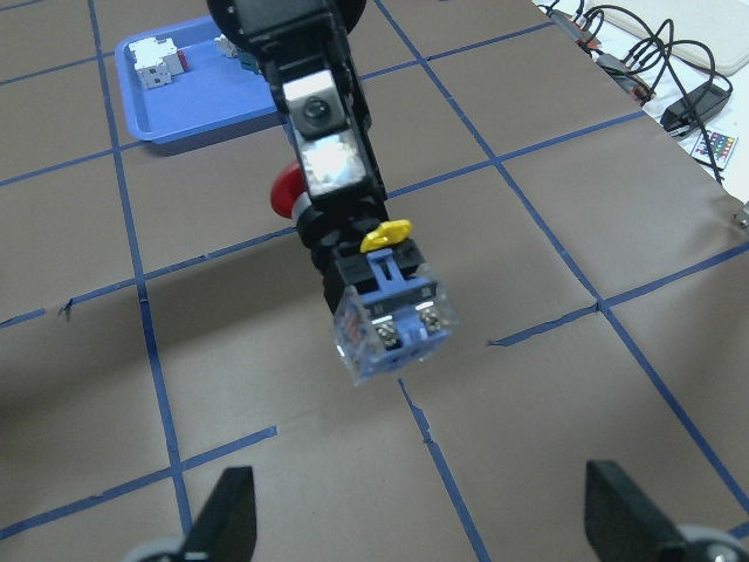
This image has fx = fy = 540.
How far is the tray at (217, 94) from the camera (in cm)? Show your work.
Real size ≈ 18.4 cm
Edge pixels: (122, 92), (244, 70)
Size in pixels = sqrt((244 - 122)^2 + (92 - 70)^2) = 124 px
Depth = focal length * real size / size in pixels = 540 * 18.4 / 124 = 80.1 cm
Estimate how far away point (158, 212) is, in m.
0.70
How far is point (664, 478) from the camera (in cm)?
49.7
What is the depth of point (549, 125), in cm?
75.7
